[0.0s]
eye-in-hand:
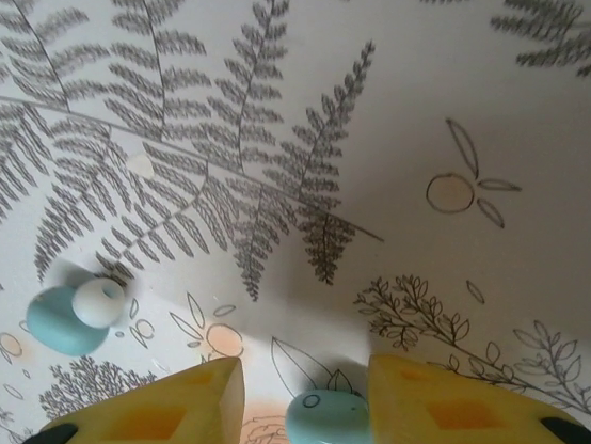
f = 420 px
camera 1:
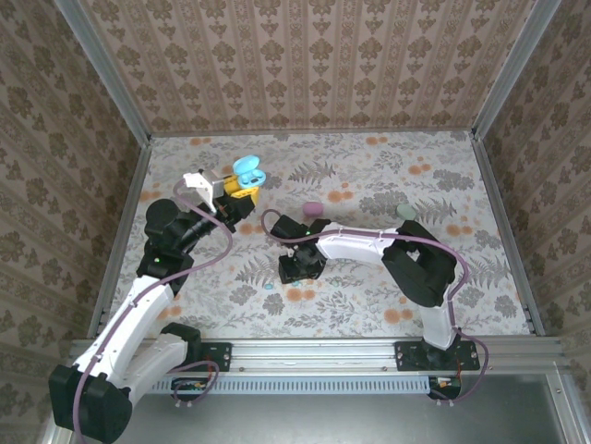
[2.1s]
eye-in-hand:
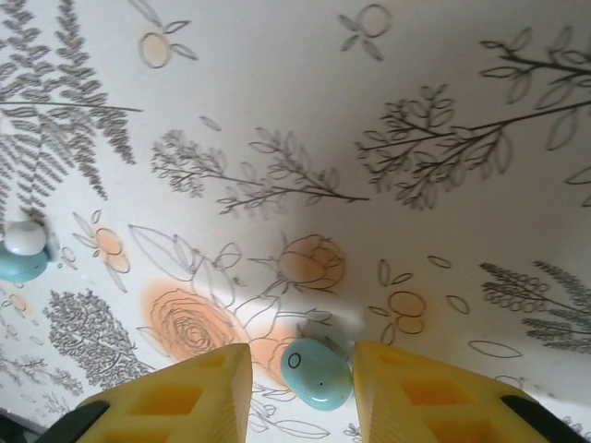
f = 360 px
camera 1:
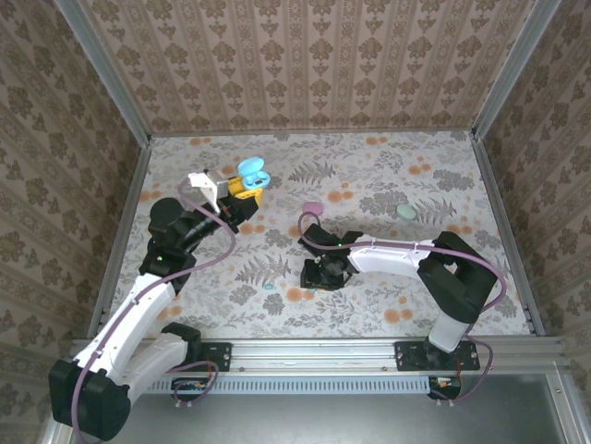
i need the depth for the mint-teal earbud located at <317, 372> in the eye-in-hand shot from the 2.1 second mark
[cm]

9.9 cm

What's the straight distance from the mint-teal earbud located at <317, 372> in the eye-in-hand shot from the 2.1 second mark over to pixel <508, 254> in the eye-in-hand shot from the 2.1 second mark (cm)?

5.8 cm

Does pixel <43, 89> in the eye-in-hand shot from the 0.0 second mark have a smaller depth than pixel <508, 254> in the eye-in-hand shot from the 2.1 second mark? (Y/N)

N

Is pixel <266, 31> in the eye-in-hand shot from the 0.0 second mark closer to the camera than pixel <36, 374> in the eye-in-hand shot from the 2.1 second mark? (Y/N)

Y

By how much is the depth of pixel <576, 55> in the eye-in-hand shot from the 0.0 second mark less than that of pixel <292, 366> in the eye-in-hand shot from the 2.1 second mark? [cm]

3.8 cm

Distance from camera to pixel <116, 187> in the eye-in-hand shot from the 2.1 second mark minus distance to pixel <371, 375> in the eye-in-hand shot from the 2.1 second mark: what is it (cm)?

3.5 cm

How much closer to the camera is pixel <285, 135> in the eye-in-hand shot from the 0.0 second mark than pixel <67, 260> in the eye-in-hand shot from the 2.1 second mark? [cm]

5.2 cm

